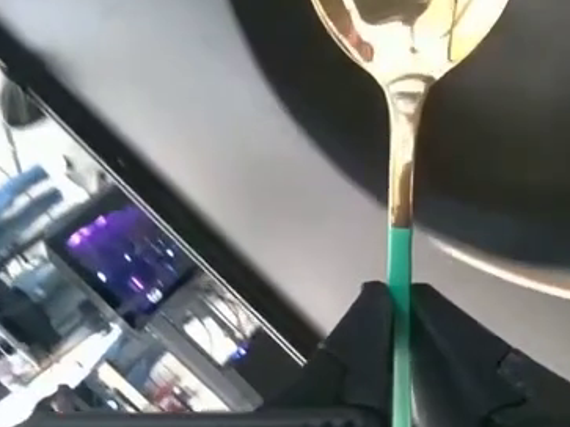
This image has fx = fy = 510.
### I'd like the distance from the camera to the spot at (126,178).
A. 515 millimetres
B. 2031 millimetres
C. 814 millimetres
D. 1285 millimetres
A. 515 millimetres

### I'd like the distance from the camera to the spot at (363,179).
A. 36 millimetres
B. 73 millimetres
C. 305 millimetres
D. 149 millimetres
D. 149 millimetres

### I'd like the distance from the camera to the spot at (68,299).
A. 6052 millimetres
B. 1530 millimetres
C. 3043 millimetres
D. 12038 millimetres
C. 3043 millimetres

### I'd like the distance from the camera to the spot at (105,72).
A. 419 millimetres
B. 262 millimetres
A. 419 millimetres

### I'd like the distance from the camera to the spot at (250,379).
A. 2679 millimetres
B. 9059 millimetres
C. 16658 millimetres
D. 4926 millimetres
A. 2679 millimetres

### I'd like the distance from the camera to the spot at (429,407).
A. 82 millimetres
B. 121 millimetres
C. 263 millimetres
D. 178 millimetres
A. 82 millimetres

